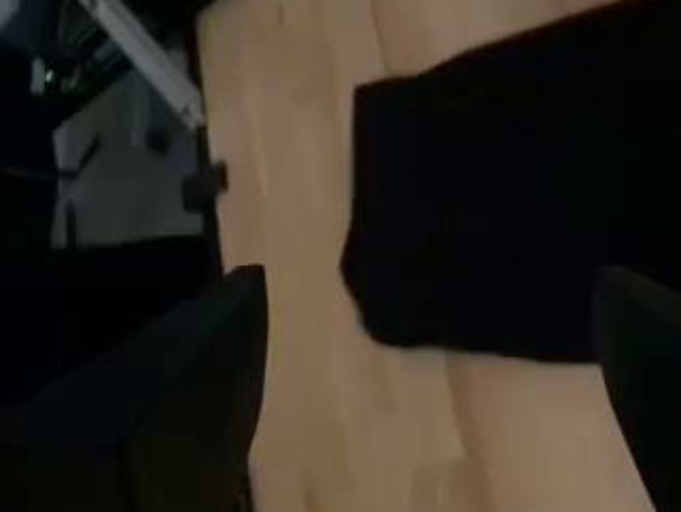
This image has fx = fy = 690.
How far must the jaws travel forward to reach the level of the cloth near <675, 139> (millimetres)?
Around 226 millimetres to go.

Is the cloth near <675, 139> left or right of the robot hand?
Going by the photo, right.

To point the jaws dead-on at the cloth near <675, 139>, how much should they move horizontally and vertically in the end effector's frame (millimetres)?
It's 139 millimetres to the right and 47 millimetres down.

